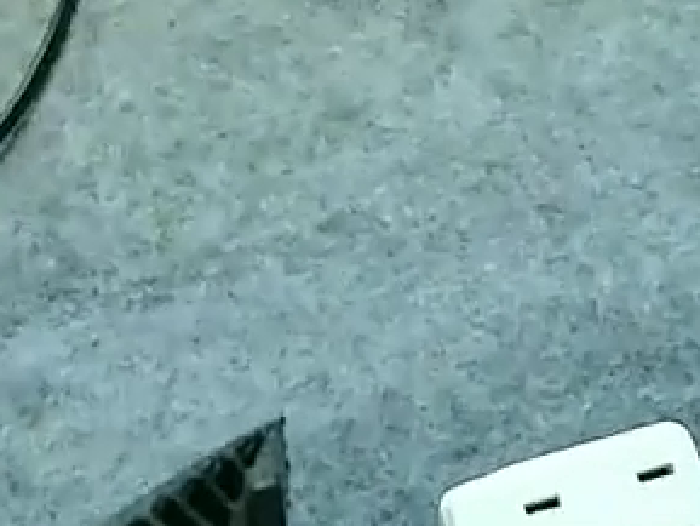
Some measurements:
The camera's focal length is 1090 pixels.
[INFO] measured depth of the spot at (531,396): 9 inches
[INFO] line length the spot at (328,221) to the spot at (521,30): 3 inches
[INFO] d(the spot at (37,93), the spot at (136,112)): 1 inch
